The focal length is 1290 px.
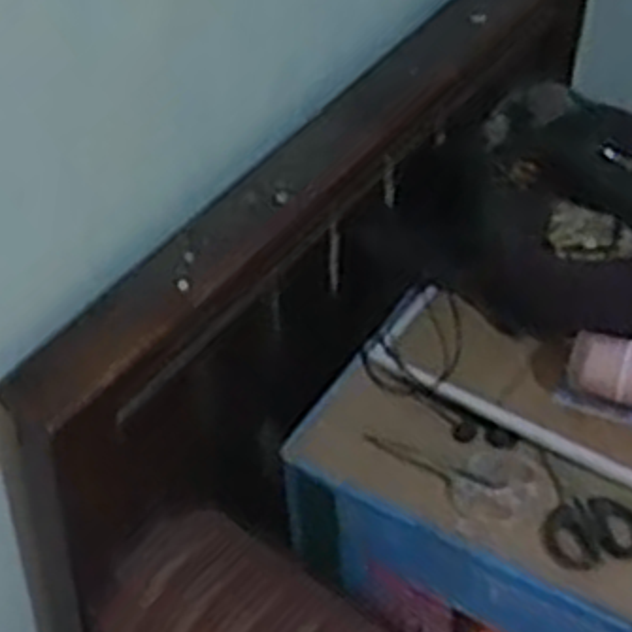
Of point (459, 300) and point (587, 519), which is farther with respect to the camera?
point (459, 300)

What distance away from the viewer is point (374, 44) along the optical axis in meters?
1.145

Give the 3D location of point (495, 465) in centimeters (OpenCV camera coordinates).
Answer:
(13.4, 11.1, 101.6)

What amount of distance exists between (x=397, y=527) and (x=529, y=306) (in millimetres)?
245

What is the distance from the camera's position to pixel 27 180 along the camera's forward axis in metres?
0.883

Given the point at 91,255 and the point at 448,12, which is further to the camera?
the point at 448,12

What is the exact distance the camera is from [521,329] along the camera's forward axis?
1.134 m

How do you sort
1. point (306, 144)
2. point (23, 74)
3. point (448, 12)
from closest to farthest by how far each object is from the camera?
1. point (23, 74)
2. point (306, 144)
3. point (448, 12)

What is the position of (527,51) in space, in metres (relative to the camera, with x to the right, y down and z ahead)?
(0.226, -0.285, 1.403)

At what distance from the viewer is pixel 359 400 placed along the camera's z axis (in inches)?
41.92

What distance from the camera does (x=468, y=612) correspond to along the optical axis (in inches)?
41.24

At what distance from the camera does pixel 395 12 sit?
1.148 meters

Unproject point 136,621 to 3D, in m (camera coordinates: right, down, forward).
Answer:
(-0.144, 0.242, 1.043)

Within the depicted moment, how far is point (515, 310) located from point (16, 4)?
544 millimetres

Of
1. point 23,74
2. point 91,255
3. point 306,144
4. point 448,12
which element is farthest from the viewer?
point 448,12

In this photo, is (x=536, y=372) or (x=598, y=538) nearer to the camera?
(x=598, y=538)

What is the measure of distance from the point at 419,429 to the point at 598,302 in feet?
0.649

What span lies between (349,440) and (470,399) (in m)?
0.105

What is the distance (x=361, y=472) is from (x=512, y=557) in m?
0.127

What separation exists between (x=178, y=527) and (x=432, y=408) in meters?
0.229

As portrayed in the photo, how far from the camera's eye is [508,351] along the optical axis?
3.556 ft

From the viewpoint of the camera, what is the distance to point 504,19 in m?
1.334

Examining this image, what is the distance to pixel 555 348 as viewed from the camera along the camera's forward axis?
1.086 m
